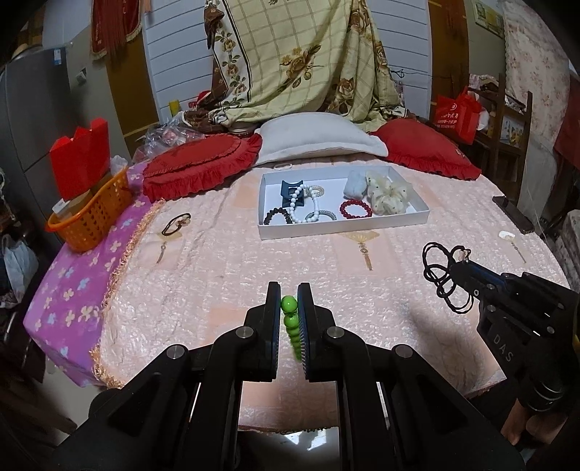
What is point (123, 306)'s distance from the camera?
0.301m

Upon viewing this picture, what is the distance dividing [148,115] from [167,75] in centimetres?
29.2

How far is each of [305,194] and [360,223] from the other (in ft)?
0.525

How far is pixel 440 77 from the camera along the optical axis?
2.937 feet

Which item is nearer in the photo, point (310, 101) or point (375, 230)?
point (375, 230)

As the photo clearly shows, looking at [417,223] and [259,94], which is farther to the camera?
[259,94]

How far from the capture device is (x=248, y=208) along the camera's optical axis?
47.8cm

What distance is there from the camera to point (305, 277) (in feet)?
1.081

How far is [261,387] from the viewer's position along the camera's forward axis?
8.35 inches

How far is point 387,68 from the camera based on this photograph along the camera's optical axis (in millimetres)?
831

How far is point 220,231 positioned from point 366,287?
28.8cm

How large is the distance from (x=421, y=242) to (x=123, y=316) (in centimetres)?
54.0

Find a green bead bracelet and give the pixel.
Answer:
(290, 319)

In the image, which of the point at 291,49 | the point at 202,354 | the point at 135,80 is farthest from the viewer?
the point at 135,80

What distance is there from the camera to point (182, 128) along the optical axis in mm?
913

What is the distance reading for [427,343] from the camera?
0.732 feet

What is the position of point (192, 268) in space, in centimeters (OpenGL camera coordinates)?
(-16.3, -5.4, -35.9)

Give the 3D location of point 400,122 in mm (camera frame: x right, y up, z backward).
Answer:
(415, 421, -666)
